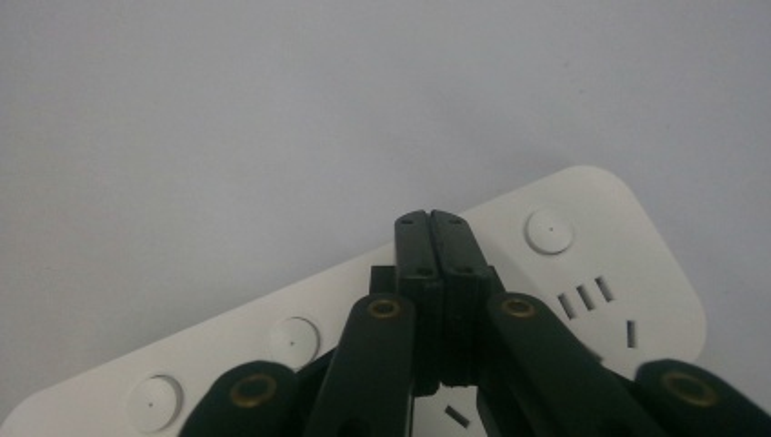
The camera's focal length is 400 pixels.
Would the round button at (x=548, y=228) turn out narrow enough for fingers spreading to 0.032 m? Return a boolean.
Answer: True
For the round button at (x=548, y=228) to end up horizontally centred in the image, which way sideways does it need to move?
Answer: left
